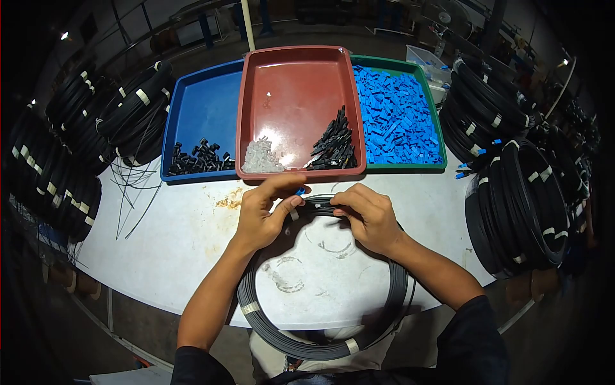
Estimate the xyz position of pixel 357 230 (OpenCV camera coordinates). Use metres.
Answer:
(0.077, 0.054, 0.283)

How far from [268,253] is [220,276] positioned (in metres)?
0.106

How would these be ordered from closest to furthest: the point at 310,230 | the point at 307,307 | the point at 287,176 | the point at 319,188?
1. the point at 287,176
2. the point at 307,307
3. the point at 310,230
4. the point at 319,188

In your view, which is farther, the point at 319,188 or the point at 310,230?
the point at 319,188

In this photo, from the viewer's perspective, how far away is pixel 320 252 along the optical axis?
345mm

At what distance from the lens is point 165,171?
1.331 ft

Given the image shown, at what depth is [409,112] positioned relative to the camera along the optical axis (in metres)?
0.422

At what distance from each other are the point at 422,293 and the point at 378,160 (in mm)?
292

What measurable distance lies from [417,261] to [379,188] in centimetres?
18.9

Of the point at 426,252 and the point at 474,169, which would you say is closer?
the point at 426,252

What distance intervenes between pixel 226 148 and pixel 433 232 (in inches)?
19.78

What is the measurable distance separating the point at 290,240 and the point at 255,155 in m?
0.195

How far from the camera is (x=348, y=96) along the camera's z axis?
1.373 ft

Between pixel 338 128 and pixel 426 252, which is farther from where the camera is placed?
pixel 338 128

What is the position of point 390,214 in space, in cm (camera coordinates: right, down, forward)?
(11.9, 2.8, 25.8)

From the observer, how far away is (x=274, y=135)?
0.436 metres

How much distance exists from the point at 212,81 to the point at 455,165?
0.719 m

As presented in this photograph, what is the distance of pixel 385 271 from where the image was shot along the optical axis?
0.320 metres

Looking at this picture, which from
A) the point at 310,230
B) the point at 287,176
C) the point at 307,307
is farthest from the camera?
the point at 310,230

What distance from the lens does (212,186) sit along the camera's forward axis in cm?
41.5

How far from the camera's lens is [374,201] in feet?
0.853

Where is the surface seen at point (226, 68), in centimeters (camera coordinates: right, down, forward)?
(-22.7, -36.2, 44.8)

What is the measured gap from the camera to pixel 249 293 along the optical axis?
0.285 meters
